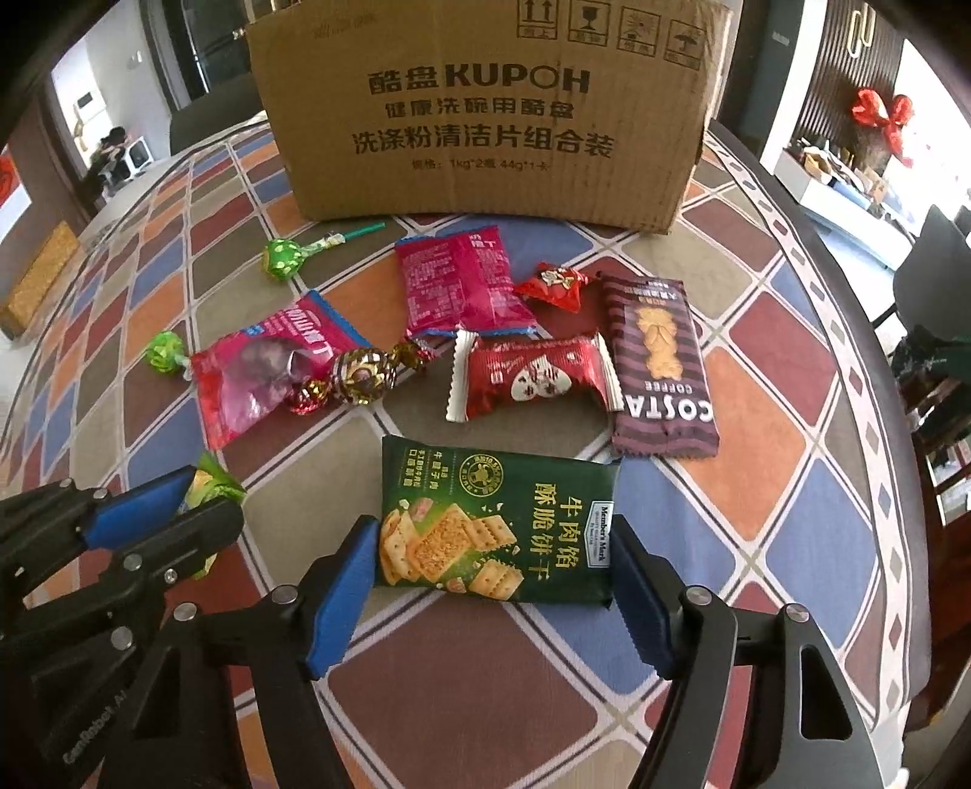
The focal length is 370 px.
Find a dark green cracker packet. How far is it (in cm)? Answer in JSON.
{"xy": [490, 524], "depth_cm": 10.7}
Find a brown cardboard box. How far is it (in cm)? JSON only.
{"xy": [544, 108], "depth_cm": 12.8}
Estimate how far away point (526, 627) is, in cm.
10.7
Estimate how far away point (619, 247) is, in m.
0.186
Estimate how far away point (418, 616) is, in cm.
11.0
